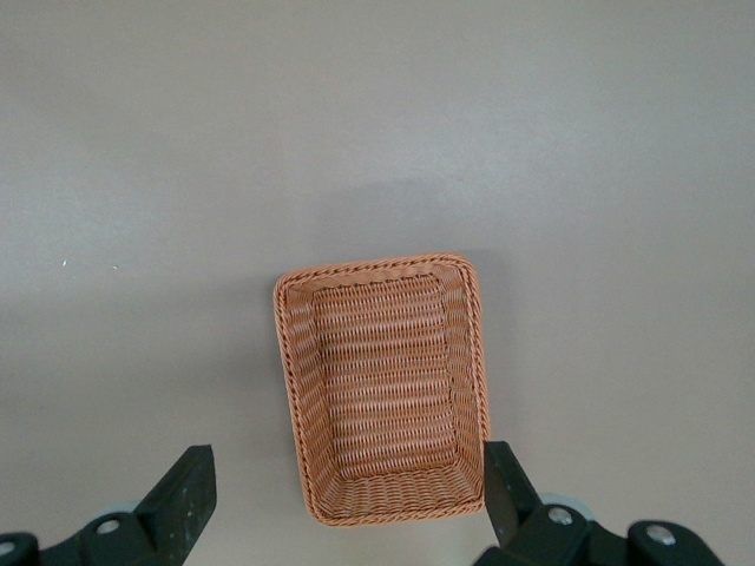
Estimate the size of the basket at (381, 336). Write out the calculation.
True span ~ 31.2 cm
Opposite edges: (372, 262), (401, 520)
Apparent span = sqrt((401 - 372)**2 + (520 - 262)**2) = 260 px
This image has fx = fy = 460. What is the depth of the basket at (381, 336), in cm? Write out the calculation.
Distance from the camera = focal length * true span / apparent span = 460 * 31.2 / 260 = 55.2 cm
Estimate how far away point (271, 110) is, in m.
0.571
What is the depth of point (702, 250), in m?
0.581
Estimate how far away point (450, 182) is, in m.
0.579
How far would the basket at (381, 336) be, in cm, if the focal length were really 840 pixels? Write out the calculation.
Distance from the camera = focal length * true span / apparent span = 840 * 31.2 / 260 = 100.8 cm
